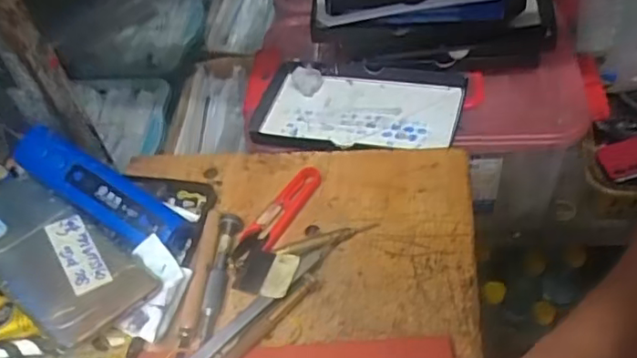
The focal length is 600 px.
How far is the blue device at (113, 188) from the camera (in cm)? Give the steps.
Endpoints: (19, 135), (187, 249)
Actual size ≈ 14.4 cm
Apparent size = √((187 - 19)² + (249 - 135)²) = 203 px
Depth = focal length × actual size / apparent size = 600 × 14.4 / 203 = 42.6 cm
